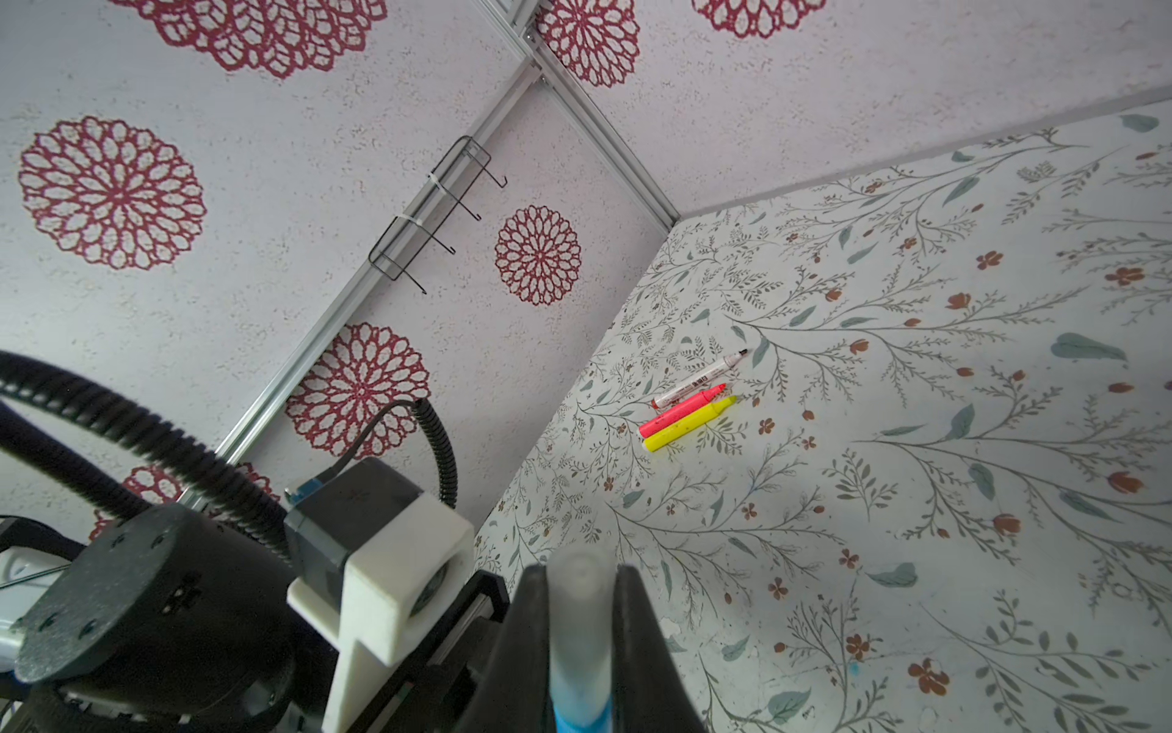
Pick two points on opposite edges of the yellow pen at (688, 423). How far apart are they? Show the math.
Actual size: about 11.5 cm
Opposite edges: (646, 447), (735, 397)
Size in the image = sqrt((735 - 646)^2 + (447 - 397)^2) = 102 px
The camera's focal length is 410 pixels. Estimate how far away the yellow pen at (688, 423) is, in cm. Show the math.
Depth = focal length * actual size / size in the image = 410 * 11.5 / 102 = 46.2 cm
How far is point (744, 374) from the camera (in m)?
0.453
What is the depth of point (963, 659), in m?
0.223
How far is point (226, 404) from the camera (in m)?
0.586
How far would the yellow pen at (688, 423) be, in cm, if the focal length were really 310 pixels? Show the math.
Depth = focal length * actual size / size in the image = 310 * 11.5 / 102 = 35.0 cm
